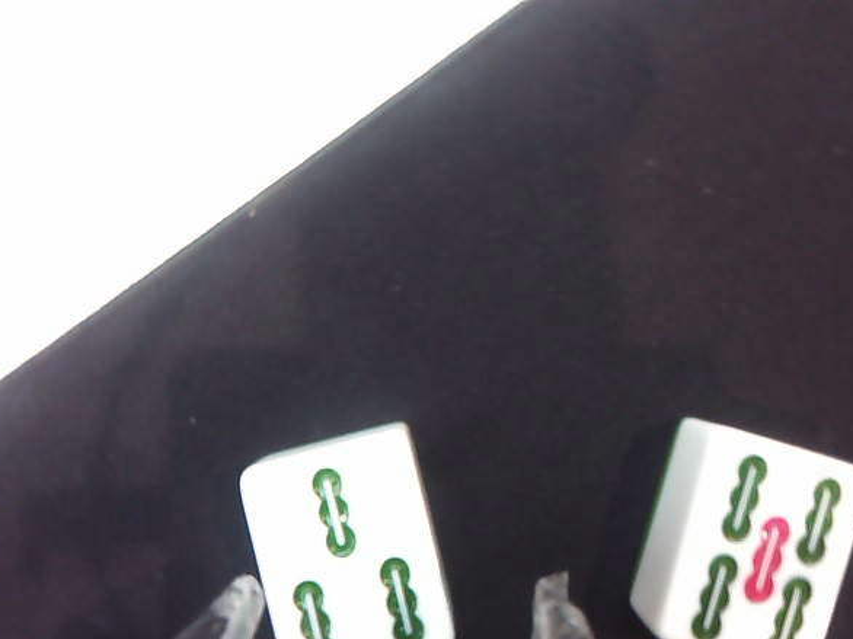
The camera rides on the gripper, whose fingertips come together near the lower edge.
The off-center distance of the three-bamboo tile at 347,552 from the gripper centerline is 1.1 cm left.
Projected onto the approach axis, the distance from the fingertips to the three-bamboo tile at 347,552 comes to 2.6 cm.
